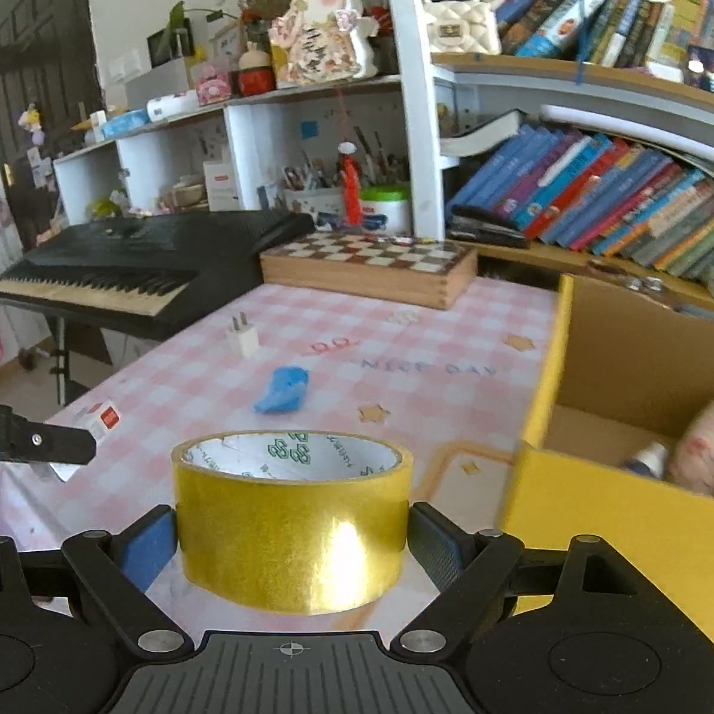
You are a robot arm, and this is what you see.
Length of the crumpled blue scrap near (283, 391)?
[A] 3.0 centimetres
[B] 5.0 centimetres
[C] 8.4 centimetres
B
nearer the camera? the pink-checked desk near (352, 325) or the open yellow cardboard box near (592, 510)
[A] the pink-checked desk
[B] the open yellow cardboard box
B
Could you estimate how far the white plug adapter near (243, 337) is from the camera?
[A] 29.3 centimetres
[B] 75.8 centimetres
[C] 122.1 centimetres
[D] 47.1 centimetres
D
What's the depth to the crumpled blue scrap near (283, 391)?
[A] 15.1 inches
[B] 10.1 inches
A
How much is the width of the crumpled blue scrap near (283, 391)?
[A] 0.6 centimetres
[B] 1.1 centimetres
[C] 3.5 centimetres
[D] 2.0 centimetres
C
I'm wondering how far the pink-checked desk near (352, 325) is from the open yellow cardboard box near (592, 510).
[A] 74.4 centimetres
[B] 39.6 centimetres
B
